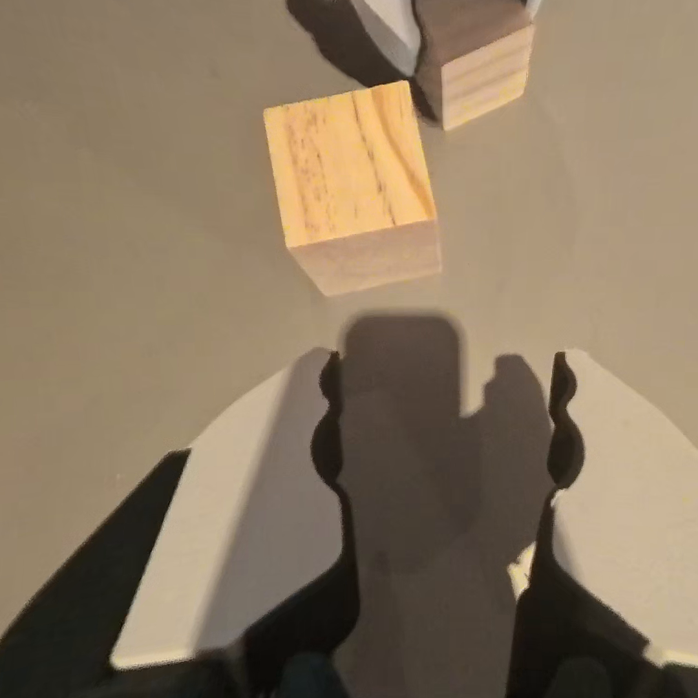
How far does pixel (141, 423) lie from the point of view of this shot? 23.2 cm
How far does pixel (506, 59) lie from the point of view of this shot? 20.4 cm
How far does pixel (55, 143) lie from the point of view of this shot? 27.0 cm
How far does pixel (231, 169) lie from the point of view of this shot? 25.1 cm
